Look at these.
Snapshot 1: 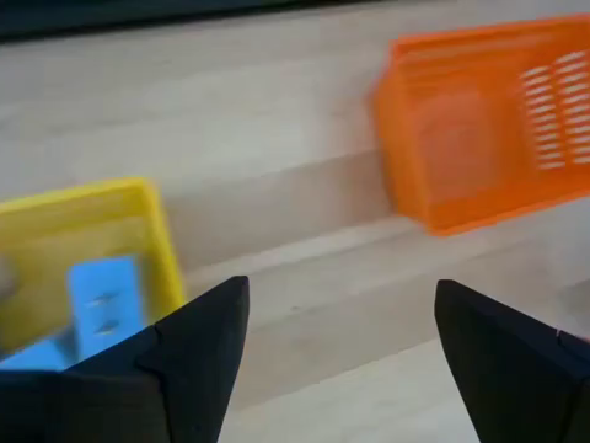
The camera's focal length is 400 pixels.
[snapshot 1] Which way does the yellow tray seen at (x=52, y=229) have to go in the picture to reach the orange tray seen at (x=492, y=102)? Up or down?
up
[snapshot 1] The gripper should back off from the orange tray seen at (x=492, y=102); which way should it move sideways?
left
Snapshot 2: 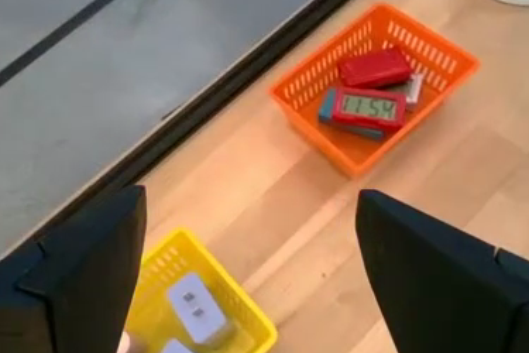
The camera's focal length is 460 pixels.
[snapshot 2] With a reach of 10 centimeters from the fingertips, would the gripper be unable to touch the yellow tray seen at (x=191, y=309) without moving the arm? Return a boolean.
true
